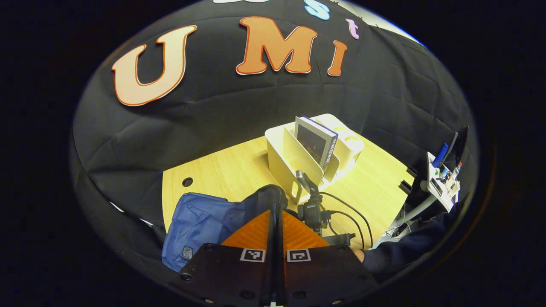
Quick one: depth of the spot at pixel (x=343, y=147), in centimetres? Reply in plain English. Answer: It's roughly 46.8 cm from the lens.
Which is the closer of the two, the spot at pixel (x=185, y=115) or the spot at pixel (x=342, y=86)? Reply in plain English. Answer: Pretty sure it's the spot at pixel (x=185, y=115).
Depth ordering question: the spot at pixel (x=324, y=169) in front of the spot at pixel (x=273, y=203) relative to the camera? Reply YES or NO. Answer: NO
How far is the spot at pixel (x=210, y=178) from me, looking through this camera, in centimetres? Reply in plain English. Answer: 51.1 cm, roughly.
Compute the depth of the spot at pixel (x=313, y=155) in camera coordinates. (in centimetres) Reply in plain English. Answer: 45.5 cm from the camera.
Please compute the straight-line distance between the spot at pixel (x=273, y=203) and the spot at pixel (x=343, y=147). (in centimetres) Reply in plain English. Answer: Around 43.1 cm.
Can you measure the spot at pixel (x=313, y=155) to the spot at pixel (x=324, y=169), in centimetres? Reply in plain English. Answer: About 7.4 cm apart.
